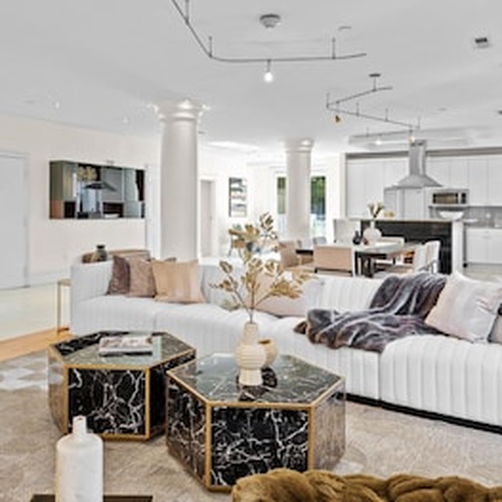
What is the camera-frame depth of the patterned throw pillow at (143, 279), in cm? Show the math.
Edges: (141, 257), (142, 297)
Real size across the line of sight ≈ 34.9 cm
Apparent size = √((142 - 141)² + (297 - 257)²) = 40 px
Focal length ≈ 560 px
Depth = focal length · real size / apparent size = 560 · 34.9 / 40 = 488.6 cm
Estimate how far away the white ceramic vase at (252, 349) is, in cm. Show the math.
Edges: (247, 321), (256, 387)
Real size across the line of sight ≈ 30.7 cm
Apparent size = √((256 - 247)² + (387 - 321)²) = 67 px
Depth = focal length · real size / apparent size = 560 · 30.7 / 67 = 256.6 cm
